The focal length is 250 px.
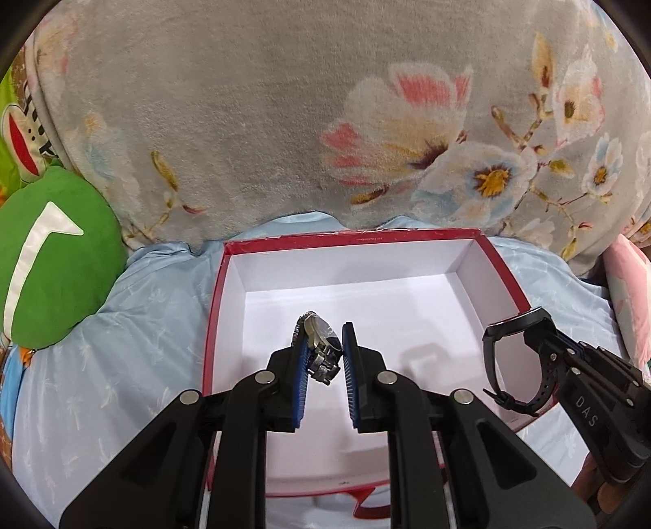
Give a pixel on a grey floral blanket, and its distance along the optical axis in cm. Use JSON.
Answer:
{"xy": [265, 121], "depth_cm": 24.5}

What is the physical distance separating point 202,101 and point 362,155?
7.97 inches

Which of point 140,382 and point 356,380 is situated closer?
point 356,380

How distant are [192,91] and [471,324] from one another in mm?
455

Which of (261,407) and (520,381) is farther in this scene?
(520,381)

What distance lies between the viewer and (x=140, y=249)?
0.38m

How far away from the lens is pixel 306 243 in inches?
10.95

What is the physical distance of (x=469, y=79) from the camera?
7.42 inches

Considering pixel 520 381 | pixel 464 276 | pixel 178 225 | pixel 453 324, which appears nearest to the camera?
pixel 520 381

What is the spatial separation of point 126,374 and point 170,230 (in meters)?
0.25

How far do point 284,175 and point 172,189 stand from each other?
17.0cm

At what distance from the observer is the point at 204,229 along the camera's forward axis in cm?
37.2

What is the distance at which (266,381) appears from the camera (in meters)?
0.07

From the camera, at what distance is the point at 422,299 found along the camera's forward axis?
1.062 feet

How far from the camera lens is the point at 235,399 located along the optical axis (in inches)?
2.40

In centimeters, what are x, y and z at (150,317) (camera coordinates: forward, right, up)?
(27.9, -24.1, -7.3)

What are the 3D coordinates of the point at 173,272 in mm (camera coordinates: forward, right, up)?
(324, -226, -13)

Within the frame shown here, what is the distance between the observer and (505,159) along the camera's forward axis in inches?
10.60
